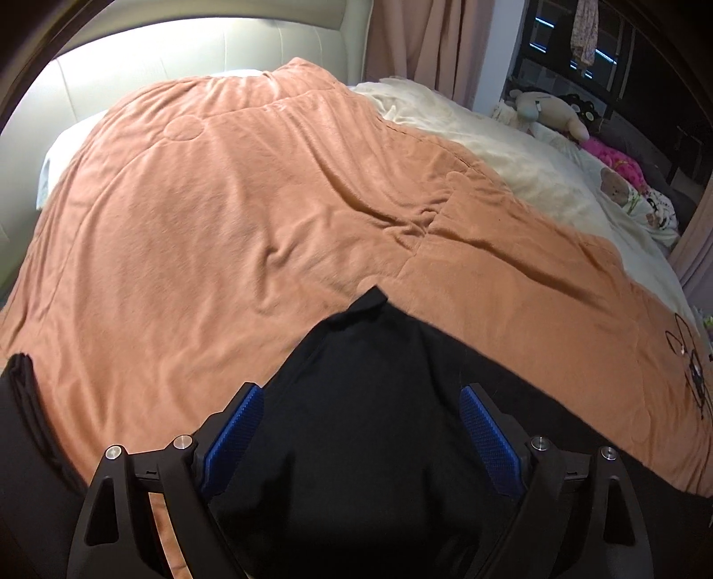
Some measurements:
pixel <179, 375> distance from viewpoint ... 7.6 inches.
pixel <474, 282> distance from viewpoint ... 11.0 inches.
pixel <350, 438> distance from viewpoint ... 7.0 inches.
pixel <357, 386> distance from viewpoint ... 8.0 inches.
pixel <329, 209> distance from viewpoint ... 12.5 inches.
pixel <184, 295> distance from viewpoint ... 8.8 inches.
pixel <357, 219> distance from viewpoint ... 12.5 inches.
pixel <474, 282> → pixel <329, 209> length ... 7.5 inches.
